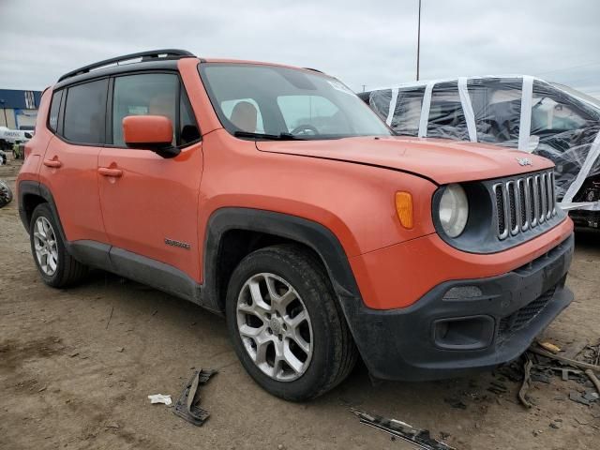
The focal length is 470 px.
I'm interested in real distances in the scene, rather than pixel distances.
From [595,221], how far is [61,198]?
18.1ft

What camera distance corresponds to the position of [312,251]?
7.57ft

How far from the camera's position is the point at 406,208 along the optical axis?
1935 mm

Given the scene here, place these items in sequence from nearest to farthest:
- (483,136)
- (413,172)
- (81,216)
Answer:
(413,172) < (81,216) < (483,136)

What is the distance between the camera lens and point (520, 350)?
2.13m

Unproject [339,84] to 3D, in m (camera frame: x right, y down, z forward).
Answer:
(0.32, -1.13, 3.81)

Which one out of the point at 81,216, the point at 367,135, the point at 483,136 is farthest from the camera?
the point at 483,136

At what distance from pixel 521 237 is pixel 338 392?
125 cm

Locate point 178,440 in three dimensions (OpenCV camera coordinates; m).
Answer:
(-0.57, 1.01, 2.22)

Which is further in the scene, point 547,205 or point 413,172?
point 547,205

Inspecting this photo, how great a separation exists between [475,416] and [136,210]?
2343 mm

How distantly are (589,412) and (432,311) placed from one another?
3.84 ft

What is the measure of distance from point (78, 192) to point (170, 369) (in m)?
1.68

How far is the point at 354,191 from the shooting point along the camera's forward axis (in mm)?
2041

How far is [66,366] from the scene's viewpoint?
9.62 feet

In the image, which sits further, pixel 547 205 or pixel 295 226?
pixel 547 205

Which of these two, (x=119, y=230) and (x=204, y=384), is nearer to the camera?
(x=204, y=384)

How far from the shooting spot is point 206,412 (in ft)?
7.97

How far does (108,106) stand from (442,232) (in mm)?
2712

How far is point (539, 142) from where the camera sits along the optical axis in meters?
5.82

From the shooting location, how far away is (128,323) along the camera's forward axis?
3584mm

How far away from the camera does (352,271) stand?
80.0 inches

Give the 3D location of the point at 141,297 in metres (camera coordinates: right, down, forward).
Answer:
(-1.39, 0.64, 4.14)
